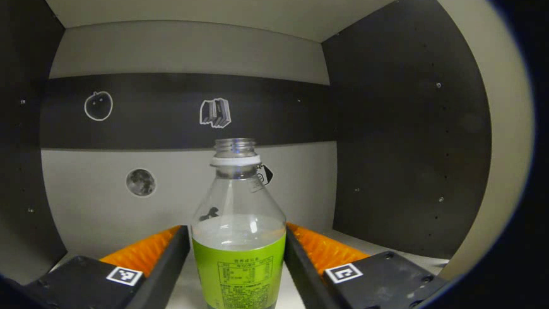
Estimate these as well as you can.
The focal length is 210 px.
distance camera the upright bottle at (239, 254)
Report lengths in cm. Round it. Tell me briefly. The camera is 10 cm from the upright bottle at (239, 254).
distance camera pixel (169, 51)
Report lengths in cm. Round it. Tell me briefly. The camera is 22 cm from pixel (169, 51).
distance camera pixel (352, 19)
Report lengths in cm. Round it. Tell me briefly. The camera is 26 cm from pixel (352, 19).
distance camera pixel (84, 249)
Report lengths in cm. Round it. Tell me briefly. The camera is 17 cm from pixel (84, 249).
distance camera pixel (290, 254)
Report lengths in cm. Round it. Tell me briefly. The camera is 12 cm from pixel (290, 254).
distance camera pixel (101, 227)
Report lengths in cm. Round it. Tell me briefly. The camera is 19 cm from pixel (101, 227).
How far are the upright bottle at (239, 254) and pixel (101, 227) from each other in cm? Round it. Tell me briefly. ~24 cm
